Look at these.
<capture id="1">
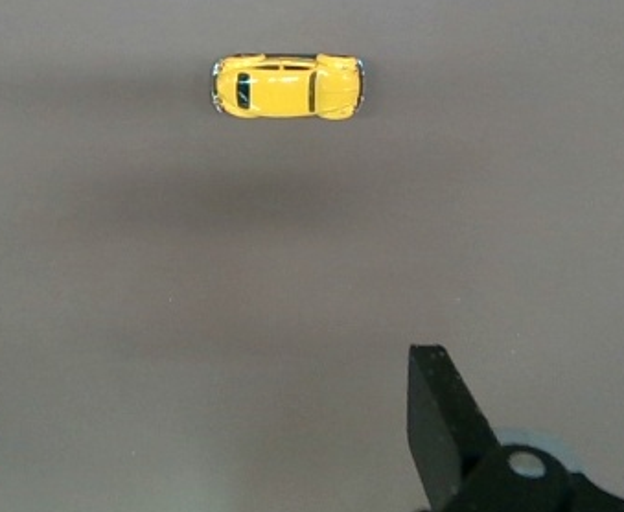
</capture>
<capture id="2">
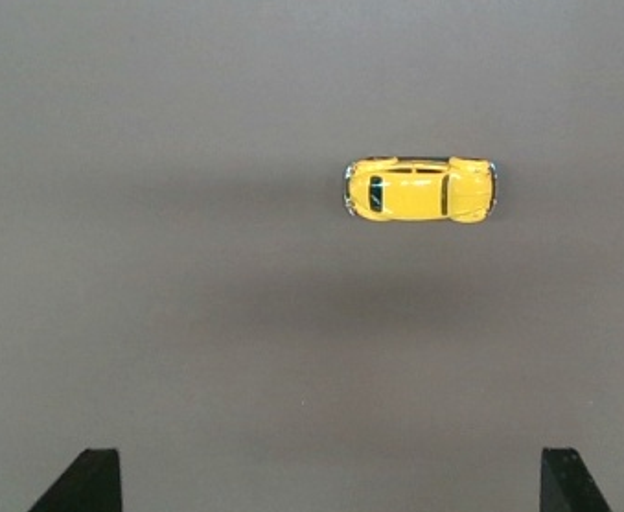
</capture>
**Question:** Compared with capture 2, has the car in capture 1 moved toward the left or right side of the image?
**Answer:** Left

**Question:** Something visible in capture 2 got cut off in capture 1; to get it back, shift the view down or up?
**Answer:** Up

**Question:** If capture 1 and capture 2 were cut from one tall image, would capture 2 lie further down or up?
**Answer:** Up

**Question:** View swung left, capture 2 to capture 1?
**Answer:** No

